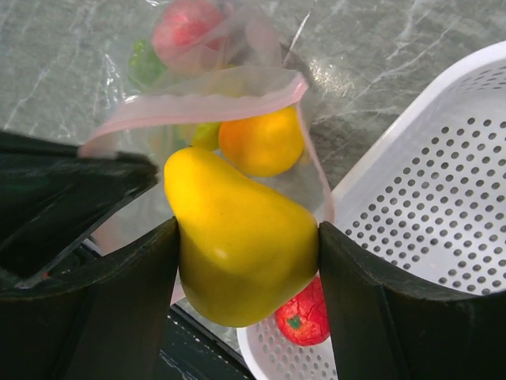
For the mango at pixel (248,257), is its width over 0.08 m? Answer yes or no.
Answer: No
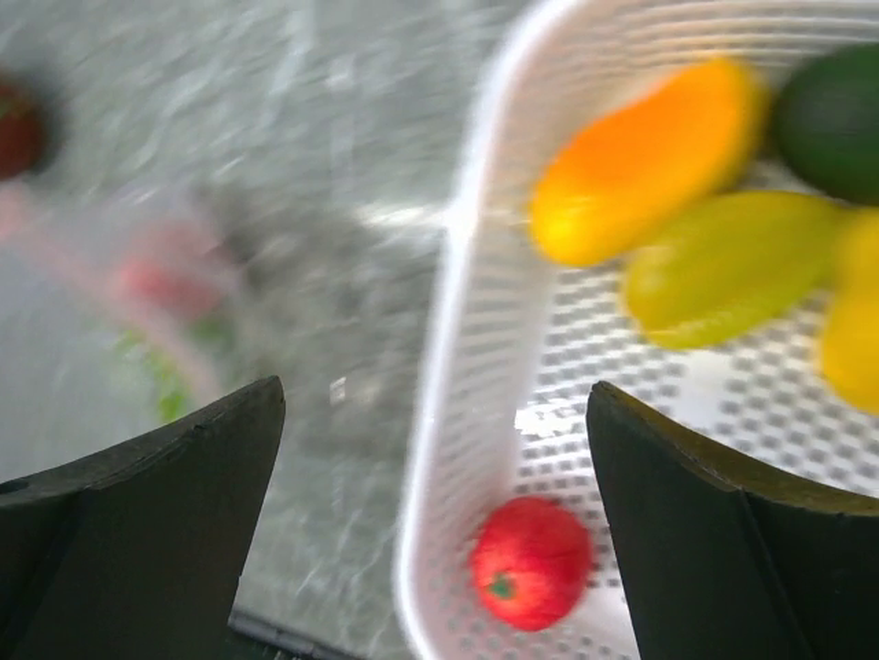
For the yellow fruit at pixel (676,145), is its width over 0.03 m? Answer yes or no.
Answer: Yes
